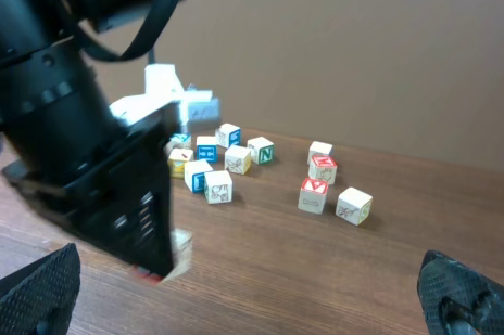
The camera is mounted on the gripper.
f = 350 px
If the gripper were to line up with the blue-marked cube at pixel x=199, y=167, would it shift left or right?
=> I'm going with left.
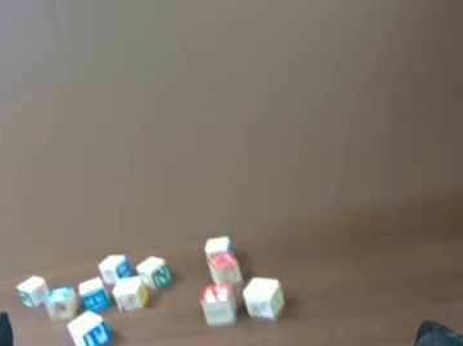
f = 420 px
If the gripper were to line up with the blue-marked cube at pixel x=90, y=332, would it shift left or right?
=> I'm going with left.
